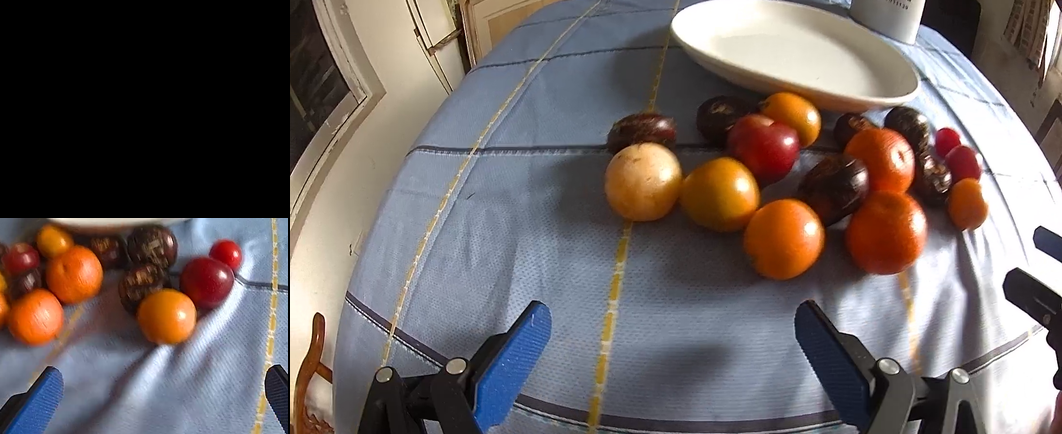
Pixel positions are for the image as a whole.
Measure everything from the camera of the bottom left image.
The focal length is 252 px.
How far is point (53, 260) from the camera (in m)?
0.186
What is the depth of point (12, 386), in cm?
15.8
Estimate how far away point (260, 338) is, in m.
0.166
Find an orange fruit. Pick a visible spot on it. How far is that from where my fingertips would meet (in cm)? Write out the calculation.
Where the fingertips would meet: pixel (166, 366), depth ≈ 12.9 cm
Orange fruit: pixel (166, 316), depth ≈ 15.4 cm
Ahead = object depth − fingertip depth = 15.4 − 12.9 = 2.5 cm
Right of the fingertips ≈ 0.0 cm
Down from the fingertips ≈ -2.5 cm
Straight-line distance = √(ahead² + right² + down²) = √(2.5² + 0.0² + (-2.5)²) = 3.5 cm
